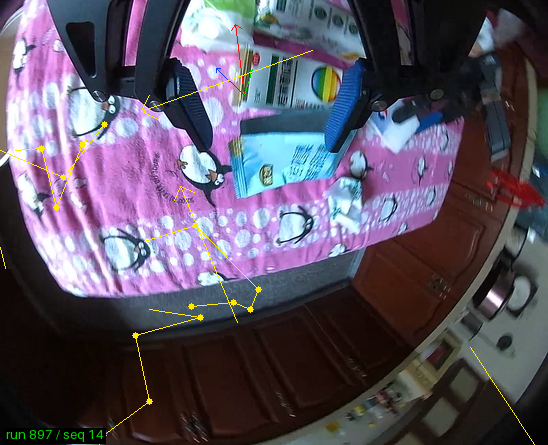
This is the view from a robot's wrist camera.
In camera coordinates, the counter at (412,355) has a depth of 0.742 m.
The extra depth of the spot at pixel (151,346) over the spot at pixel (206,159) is 0.614 m.
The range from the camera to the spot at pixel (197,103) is 0.088 m.
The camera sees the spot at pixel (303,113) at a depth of 0.157 m.
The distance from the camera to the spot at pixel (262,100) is 0.144 m.
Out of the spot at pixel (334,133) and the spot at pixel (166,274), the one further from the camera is the spot at pixel (166,274).
